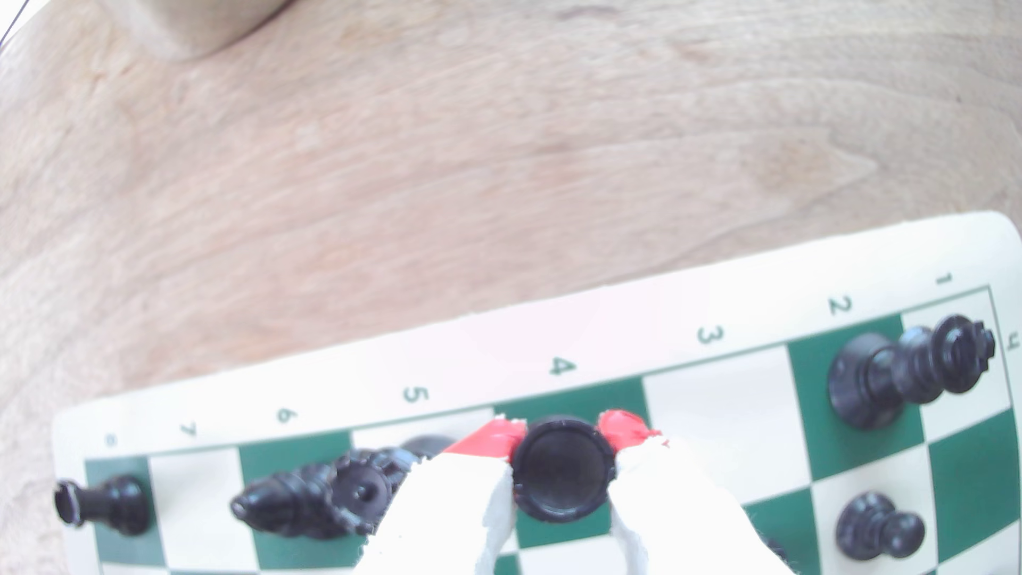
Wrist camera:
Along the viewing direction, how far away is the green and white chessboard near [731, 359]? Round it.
It's roughly 6 inches from the lens.

